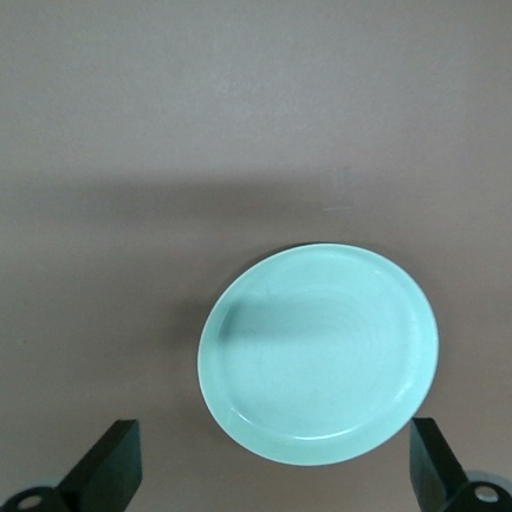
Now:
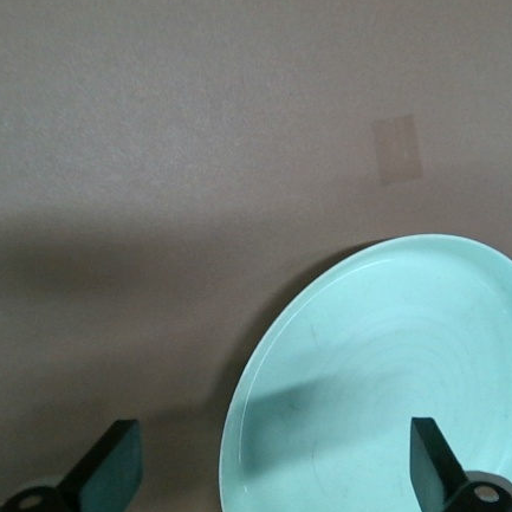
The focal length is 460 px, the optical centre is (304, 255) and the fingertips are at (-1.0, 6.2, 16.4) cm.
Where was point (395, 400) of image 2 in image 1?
[317, 340]
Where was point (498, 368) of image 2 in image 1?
[396, 339]
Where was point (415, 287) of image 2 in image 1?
[341, 275]
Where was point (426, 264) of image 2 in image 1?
[350, 263]
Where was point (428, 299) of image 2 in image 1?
[349, 284]
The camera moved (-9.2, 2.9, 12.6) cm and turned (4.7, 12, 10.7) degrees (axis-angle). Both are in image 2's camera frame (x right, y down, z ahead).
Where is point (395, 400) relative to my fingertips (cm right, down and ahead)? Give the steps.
In image 1: (317, 340)
Lens distortion: small
Corrected for the turn = (317, 340) rotated by (-4.7, -12, -10.7) degrees = (239, 386)
Shift in x = 239 − 395 = -156 px
Pixels from centre = 239 − 304 = -65 px
Depth = (focal length × move right − pixels from centre × move ahead) / shift = (460 × (-9.2) − (-65) × 12.6) / (-156) = (-4232 − (-819)) / (-156) = -3413 / (-156) = 21.9 cm
Right of the camera = (x − centre x) × depth / focal length = (395 − 304) × 21.9 / 460 = 4.3 cm
Down from the camera = (y − centre y) × depth / focal length = (400 − 255) × 21.9 / 460 = 6.9 cm
Offset = (right, down, depth) − fingertips = (4.3, 6.9, 21.9) − (-1.0, 6.2, 16.4) = (5.3, 0.7, 5.5) cm
Between the fingers? no
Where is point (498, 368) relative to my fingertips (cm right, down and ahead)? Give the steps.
In image 1: (396, 339)
Lens distortion: small
Corrected for the turn = (396, 339) rotated by (-4.7, -12, -10.7) degrees = (317, 367)
Shift in x = 317 − 498 = -181 px
Pixels from centre = 317 − 304 = 13 px
Depth = (focal length × move right − pixels from centre × move ahead) / shift = (460 × (-9.2) − 13 × 12.6) / (-181) = (-4232 − 163.8) / (-181) = -4395.8 / (-181) = 24.3 cm
Right of the camera ≈ 10.4 cm
Down from the camera ≈ 6.0 cm
Offset = (right, down, depth) − fingertips = (10.4, 6.0, 24.3) − (-1.0, 6.2, 16.4) = (11.4, -0.2, 7.9) cm
Between the fingers? no
